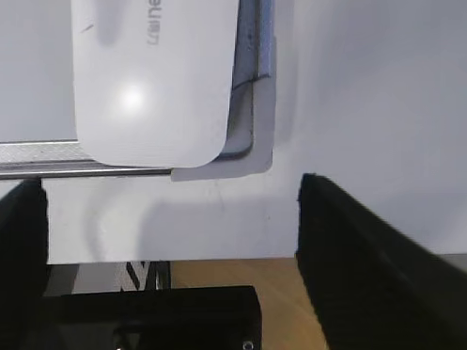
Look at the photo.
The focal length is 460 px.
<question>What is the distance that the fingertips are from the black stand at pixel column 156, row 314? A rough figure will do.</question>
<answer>approximately 18 cm</answer>
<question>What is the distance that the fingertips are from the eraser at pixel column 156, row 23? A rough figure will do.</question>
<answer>approximately 8 cm</answer>
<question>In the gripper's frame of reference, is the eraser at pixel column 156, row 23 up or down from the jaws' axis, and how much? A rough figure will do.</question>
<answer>up: 3 cm</answer>
